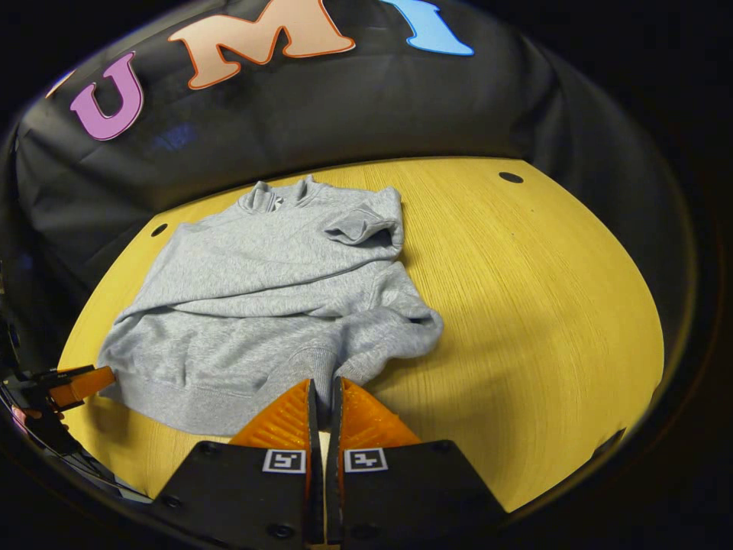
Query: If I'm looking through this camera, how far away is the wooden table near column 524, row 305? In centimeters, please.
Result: About 21.4 cm.
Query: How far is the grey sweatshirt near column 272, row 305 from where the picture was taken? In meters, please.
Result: About 0.213 m.
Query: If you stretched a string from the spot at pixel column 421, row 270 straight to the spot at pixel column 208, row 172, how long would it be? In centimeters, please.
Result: About 53.9 cm.
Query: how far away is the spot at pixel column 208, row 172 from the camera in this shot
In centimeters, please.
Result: About 44.6 cm.
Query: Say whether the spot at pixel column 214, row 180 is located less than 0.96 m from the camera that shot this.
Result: Yes.
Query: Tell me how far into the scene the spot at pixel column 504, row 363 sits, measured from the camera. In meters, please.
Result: About 0.176 m.
